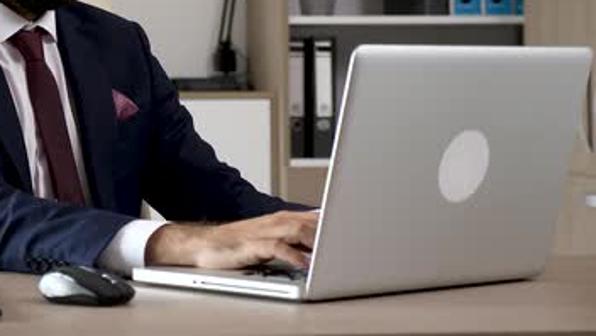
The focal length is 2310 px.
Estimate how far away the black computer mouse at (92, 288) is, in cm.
280.1
